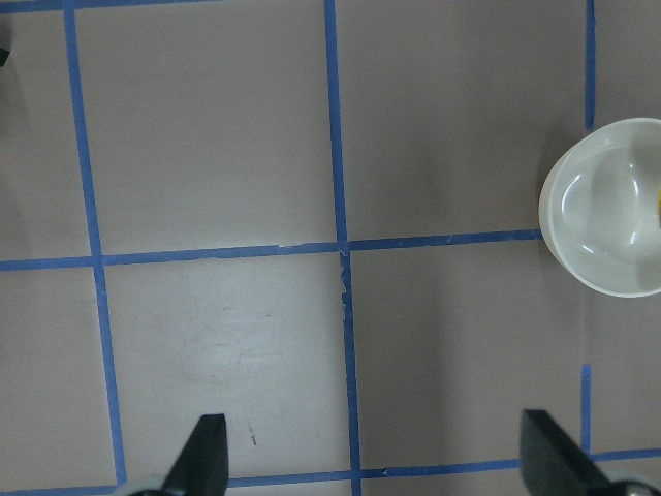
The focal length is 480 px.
Question: Tell me the distance from the camera to the point at (363, 66). Answer in millimetres.
Answer: 444

Question: Taking depth into account, what's the distance between the point at (363, 66) and the point at (546, 207) (millimetres)?
Answer: 208

Question: I'd like the distance from the camera to the point at (174, 258). Answer in millimetres.
Answer: 471

Question: Depth of the point at (605, 361) from the viewer (millimetres)?
Answer: 505

